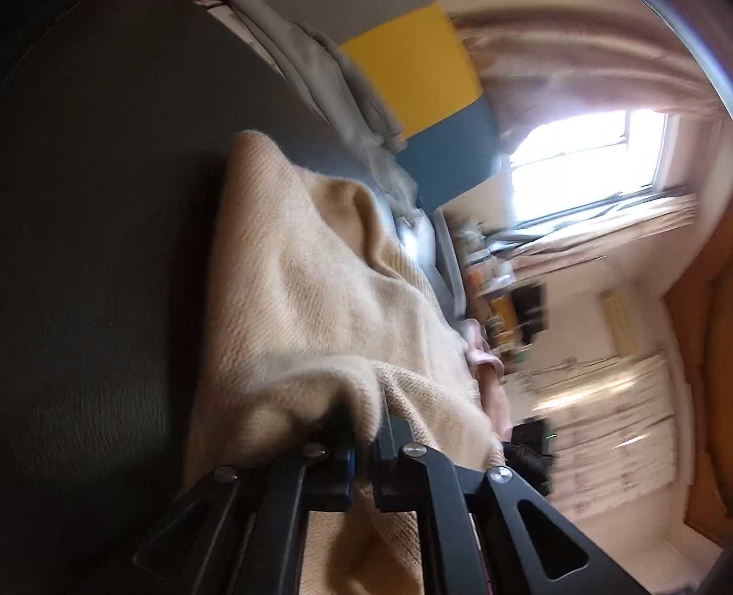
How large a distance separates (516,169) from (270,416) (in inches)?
67.04

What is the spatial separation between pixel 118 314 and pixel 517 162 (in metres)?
1.679

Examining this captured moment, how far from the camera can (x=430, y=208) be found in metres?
1.049

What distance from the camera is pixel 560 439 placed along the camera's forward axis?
7.747 ft

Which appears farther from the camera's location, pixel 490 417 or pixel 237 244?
pixel 490 417

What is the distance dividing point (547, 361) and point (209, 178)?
139.92 inches

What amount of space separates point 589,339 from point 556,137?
2590 millimetres

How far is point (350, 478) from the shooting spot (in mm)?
73

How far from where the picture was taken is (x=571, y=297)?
8.396 feet

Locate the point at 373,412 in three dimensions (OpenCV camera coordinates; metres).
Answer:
(0.004, 0.032, 0.092)

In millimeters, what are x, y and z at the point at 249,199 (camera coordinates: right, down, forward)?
(-48, -52, 109)

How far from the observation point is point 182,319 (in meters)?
0.090

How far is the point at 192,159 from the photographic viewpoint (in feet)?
0.345

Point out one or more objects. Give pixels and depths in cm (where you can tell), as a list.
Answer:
- dark table (101, 228)
- bright window (587, 154)
- cream knitted sweater (298, 292): 12.5 cm

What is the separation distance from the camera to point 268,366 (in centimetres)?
9.6

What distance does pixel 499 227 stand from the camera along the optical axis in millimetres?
1615

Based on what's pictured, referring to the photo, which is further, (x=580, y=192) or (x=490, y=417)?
(x=580, y=192)

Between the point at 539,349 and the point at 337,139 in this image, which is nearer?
the point at 337,139
